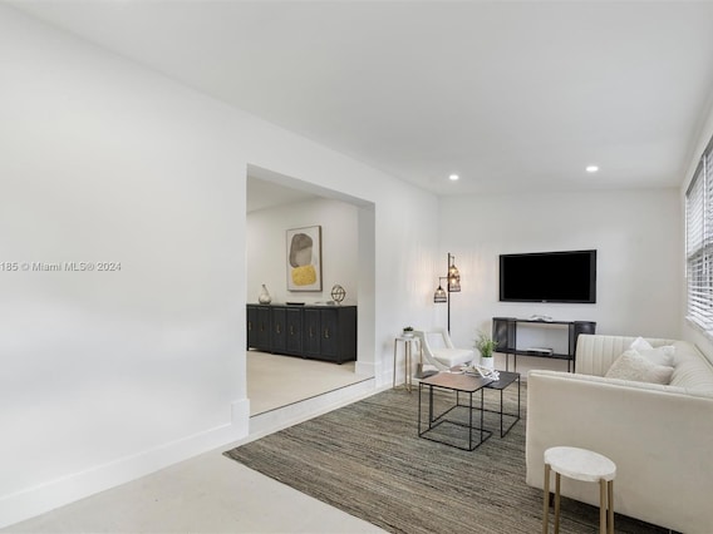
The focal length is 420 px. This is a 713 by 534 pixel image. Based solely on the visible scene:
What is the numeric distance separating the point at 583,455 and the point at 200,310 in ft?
8.31

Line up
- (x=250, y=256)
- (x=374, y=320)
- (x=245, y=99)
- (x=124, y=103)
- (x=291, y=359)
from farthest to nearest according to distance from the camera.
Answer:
(x=250, y=256) → (x=291, y=359) → (x=374, y=320) → (x=245, y=99) → (x=124, y=103)

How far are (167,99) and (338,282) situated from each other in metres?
4.30

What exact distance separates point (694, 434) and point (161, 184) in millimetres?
3322

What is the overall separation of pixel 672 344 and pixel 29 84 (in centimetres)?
526

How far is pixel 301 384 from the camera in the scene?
4.81 m

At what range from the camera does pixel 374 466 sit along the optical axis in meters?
2.89

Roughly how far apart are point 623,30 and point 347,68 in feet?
5.05

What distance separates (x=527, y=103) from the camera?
3.10 meters

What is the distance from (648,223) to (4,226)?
20.8 feet

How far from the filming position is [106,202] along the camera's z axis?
2579mm

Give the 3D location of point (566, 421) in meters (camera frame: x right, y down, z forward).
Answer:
(1.14, 0.84, 2.27)

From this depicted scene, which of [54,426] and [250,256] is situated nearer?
[54,426]

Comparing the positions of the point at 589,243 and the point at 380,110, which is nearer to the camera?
the point at 380,110

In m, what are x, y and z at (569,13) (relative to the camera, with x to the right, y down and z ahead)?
(1.06, -1.26, 2.08)

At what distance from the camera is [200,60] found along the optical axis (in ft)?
8.70

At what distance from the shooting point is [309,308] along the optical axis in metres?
6.45

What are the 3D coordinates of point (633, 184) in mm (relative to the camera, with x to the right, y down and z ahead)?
(3450, -1024, 5204)

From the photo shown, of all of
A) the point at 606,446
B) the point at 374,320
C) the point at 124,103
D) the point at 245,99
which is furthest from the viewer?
the point at 374,320

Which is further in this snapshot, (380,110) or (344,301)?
(344,301)

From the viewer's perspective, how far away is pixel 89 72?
2.51m

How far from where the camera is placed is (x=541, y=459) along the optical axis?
236cm

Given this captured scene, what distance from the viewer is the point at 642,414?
6.79 feet
